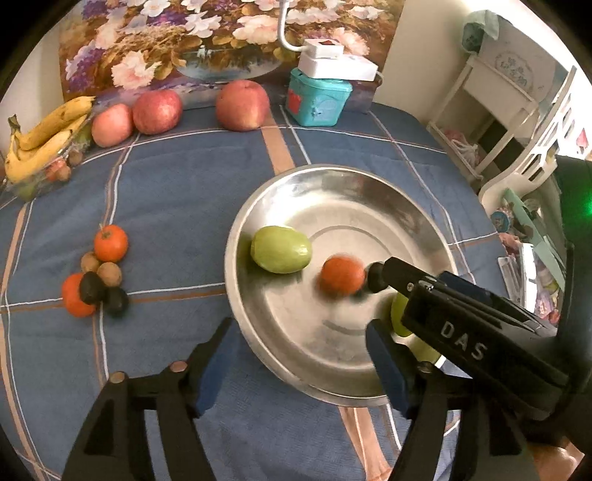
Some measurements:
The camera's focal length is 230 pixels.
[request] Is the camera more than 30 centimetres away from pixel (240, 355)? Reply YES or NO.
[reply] NO
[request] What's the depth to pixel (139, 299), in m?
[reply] 0.159 metres
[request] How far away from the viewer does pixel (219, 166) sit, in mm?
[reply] 230 millimetres
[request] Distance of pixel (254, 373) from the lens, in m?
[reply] 0.158 metres
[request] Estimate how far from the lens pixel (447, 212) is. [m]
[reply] 0.298 metres
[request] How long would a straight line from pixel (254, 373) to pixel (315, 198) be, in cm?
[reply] 18.0 centimetres
